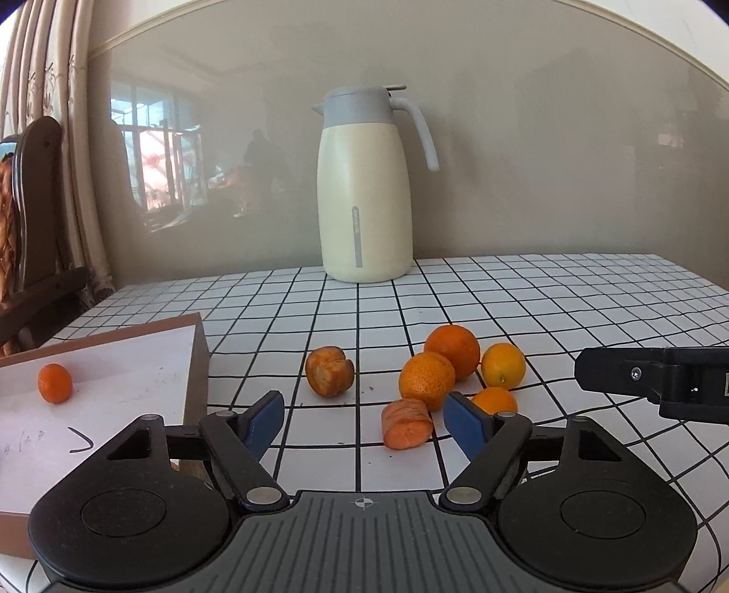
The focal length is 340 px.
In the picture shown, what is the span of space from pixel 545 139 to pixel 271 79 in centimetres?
49.3

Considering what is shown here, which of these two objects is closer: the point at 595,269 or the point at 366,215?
the point at 366,215

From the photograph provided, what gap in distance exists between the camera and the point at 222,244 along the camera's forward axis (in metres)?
0.573

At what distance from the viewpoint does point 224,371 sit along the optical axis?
279 mm

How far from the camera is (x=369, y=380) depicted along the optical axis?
259 mm

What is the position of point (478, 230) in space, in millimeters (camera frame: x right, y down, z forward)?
(201, -149, 564)

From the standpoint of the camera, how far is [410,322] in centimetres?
34.9

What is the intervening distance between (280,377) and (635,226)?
2.488 ft

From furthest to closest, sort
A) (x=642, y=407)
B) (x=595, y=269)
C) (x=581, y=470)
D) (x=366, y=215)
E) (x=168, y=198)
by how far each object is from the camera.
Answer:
1. (x=168, y=198)
2. (x=595, y=269)
3. (x=366, y=215)
4. (x=642, y=407)
5. (x=581, y=470)

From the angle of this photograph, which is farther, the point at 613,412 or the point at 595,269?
the point at 595,269

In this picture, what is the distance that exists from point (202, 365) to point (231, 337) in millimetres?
95

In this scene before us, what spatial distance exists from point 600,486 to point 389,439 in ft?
0.452

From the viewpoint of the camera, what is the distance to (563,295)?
382 mm

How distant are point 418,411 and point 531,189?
1.716 ft

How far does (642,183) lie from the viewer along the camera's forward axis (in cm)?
51.2

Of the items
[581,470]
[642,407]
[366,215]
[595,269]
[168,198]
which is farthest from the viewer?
[168,198]

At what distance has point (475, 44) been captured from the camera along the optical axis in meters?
0.431

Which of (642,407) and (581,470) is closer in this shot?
(581,470)

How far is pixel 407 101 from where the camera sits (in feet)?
1.269

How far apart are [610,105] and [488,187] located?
1.178ft

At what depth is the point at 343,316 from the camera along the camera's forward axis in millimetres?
369

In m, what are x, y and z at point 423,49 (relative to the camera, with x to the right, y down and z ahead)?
(0.100, -0.448, 0.441)

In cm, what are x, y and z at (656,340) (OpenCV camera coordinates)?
(30.7, 2.7, 25.8)
